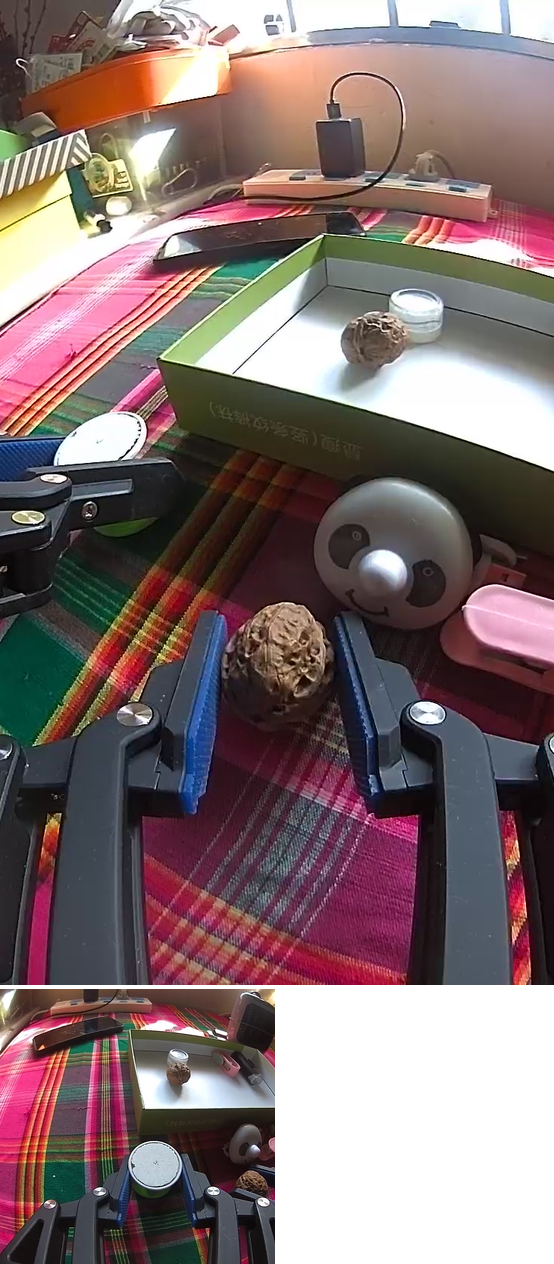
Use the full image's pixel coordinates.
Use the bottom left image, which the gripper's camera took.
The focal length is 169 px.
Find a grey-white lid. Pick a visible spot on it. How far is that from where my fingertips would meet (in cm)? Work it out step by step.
Where the fingertips would meet: at (154, 1160), depth: about 13.1 cm
Grey-white lid: at (154, 1169), depth: about 10.1 cm
Ahead = object depth - fingertip depth = 10.1 - 13.1 = -3.0 cm
Right of the fingertips: about 0.0 cm
Down from the fingertips: about -0.2 cm
Straight-line distance = sqrt(ahead^2 + right^2 + down^2) = sqrt((-3.0)^2 + 0.0^2 + (-0.2)^2) = 3.0 cm
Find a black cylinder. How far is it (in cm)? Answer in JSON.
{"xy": [247, 1067], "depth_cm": 23.8}
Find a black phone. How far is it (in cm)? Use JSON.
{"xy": [78, 1034], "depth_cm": 23.1}
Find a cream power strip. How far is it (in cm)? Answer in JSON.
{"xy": [100, 1007], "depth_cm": 32.4}
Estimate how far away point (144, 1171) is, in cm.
9.9
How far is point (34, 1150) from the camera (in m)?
0.122
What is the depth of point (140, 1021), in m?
0.318
